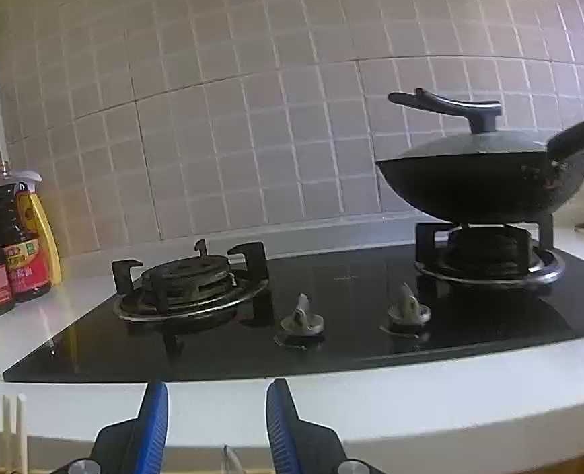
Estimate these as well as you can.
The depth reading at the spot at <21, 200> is 72.5 cm.
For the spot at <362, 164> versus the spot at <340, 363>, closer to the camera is the spot at <340, 363>.
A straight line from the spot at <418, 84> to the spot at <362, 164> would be 20.6 cm long.
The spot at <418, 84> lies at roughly 76.5 cm from the camera.
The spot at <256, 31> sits 76.1 cm from the camera.
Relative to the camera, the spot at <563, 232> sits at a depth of 71.5 cm.
